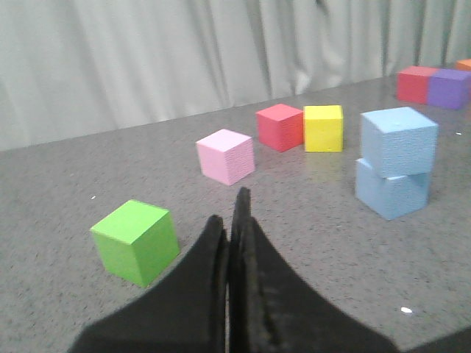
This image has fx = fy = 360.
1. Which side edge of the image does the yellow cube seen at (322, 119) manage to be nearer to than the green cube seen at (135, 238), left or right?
Right
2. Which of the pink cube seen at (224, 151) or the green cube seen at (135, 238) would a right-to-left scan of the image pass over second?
The green cube
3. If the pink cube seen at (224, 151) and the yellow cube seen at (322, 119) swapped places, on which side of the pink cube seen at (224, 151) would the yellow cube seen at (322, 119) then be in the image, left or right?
Left
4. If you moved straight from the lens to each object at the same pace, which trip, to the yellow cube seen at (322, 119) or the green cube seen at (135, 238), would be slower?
The yellow cube
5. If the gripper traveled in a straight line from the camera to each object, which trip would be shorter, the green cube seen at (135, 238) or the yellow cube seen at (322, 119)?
The green cube
